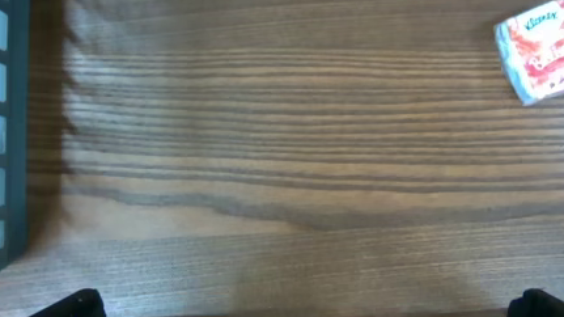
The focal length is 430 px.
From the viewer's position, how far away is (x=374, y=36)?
0.348 meters

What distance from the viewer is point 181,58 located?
35.5 centimetres

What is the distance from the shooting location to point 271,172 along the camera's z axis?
35.1 cm

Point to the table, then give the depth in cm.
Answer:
(285,161), 35.0 cm

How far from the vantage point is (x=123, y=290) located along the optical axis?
0.355 meters

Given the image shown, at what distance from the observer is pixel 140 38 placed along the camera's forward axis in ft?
1.171

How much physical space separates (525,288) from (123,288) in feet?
1.094

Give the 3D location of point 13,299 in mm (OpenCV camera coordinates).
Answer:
(-217, 114, 359)

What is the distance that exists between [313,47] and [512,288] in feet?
0.857

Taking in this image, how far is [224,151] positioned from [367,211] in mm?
127

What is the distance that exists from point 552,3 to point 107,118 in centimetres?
36.7

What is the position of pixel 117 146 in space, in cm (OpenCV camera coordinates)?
(-13.3, -1.0, 35.7)

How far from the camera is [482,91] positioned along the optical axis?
1.128 ft

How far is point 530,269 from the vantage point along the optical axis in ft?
1.114

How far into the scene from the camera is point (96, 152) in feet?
1.172
